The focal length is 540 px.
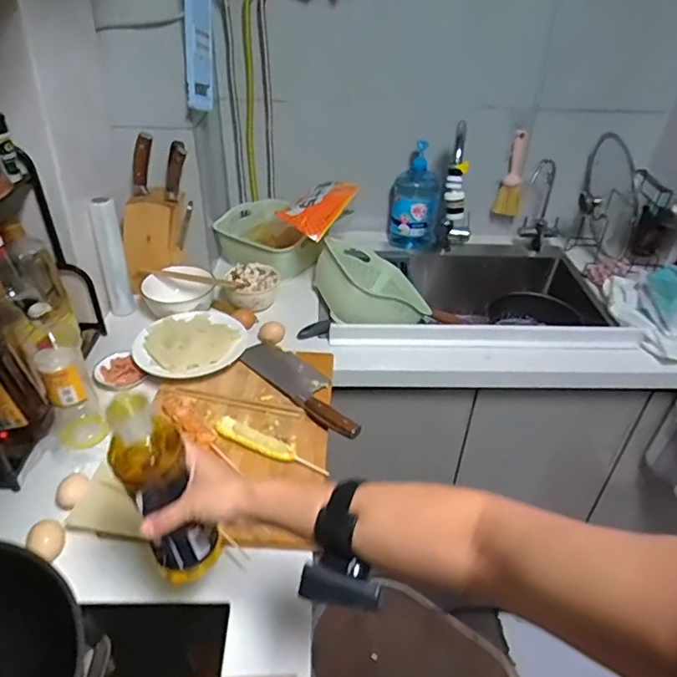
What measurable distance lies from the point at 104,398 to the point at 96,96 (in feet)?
1.845

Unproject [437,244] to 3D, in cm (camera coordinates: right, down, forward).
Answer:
(26.2, -24.9, 143.6)

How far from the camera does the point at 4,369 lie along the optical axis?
77.9cm

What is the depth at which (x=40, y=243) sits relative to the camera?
3.035ft

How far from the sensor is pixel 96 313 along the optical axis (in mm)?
1064

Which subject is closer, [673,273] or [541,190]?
[673,273]

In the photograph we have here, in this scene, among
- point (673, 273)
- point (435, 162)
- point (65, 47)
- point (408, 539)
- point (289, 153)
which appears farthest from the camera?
point (289, 153)

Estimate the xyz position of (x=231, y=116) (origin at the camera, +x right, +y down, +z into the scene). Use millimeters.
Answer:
(-253, -523, 1281)

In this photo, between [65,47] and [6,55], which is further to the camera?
[65,47]

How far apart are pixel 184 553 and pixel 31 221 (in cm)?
66.8

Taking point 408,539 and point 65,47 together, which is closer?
point 408,539

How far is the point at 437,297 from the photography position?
157.4cm

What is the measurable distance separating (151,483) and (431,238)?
1.086 m

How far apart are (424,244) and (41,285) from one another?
91.7 cm

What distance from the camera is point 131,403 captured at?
0.487m

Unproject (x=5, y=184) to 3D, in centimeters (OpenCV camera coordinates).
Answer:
(-49.1, -22.8, 80.1)

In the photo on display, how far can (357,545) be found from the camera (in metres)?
0.454

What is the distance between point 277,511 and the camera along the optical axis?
1.617 ft

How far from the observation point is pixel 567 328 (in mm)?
1088

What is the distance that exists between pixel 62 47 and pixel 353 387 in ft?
2.643

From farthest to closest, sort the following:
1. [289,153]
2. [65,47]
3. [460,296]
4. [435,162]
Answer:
[289,153] → [460,296] → [435,162] → [65,47]

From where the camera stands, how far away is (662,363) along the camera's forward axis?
1.075m

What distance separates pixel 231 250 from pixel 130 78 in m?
0.411
